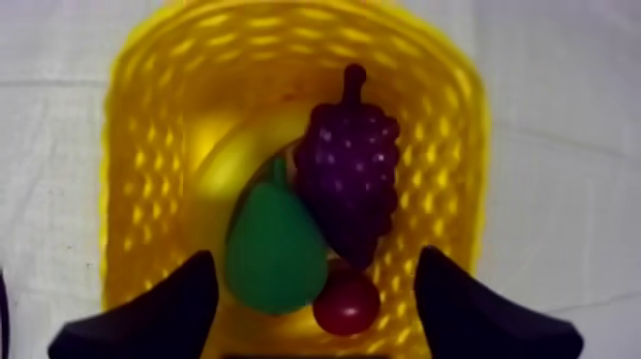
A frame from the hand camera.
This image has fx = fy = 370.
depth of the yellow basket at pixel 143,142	0.157 meters
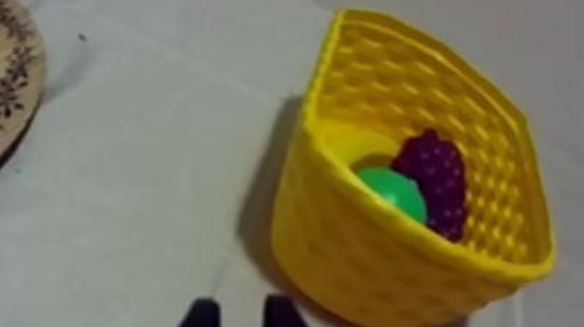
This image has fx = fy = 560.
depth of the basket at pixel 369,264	0.285 meters
